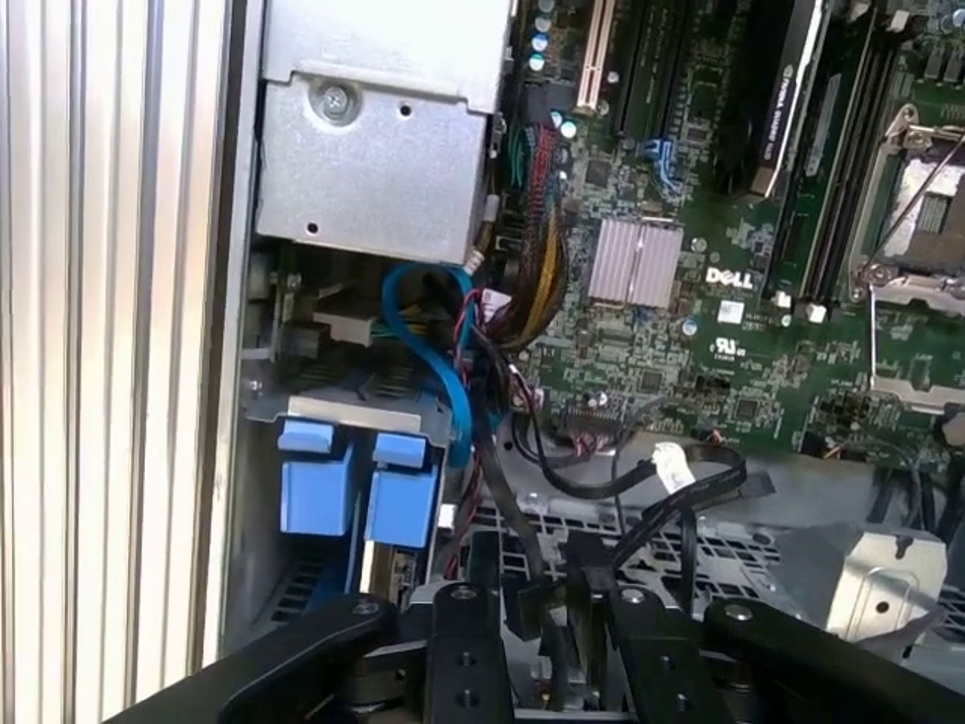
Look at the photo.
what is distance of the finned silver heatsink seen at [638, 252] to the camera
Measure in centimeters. 30.9 cm
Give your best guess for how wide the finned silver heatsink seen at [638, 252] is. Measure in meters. 0.041 m
